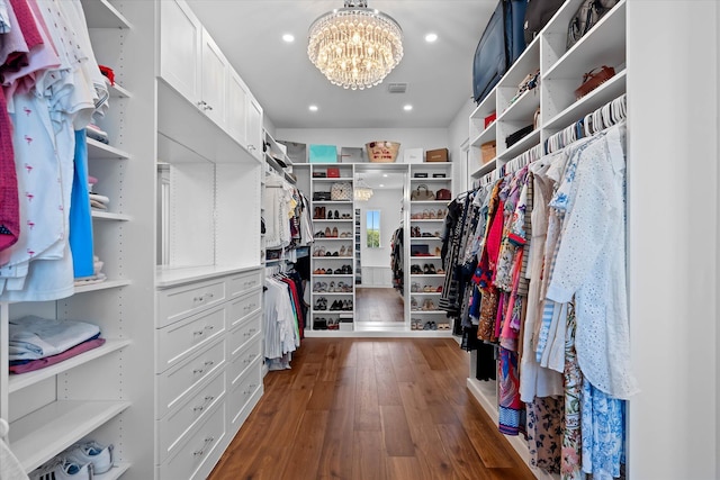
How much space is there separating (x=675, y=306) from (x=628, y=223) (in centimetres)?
33

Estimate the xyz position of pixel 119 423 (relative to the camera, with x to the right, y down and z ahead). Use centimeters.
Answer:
(-98, 75, 132)

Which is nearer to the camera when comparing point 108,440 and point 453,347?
point 108,440

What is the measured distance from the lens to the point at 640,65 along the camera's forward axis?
1139mm

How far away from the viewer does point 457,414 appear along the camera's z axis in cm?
233

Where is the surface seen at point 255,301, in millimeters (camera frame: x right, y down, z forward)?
(-827, 492, 2566)

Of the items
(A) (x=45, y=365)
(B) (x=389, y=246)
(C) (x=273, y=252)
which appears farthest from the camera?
(B) (x=389, y=246)

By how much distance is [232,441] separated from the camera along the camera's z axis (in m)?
2.00

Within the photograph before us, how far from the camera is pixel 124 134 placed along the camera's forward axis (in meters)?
1.36

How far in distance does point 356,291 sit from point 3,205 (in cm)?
412

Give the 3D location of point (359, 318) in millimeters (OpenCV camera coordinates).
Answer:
(-8, 1178, 4828)

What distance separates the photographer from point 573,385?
1.17 metres

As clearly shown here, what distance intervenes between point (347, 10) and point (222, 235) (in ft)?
5.96

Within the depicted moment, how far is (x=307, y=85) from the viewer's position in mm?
3504

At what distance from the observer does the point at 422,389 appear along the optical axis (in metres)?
2.73

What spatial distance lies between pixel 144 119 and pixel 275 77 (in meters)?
2.31

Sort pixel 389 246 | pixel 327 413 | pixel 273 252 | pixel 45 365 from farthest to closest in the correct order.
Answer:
pixel 389 246, pixel 273 252, pixel 327 413, pixel 45 365

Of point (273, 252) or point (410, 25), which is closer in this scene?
point (410, 25)

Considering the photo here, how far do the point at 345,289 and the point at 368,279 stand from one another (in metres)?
0.69

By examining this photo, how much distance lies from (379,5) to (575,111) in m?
1.62

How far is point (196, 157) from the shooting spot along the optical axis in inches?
95.7

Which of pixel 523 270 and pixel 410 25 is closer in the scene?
pixel 523 270

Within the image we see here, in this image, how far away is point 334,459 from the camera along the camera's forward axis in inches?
71.9
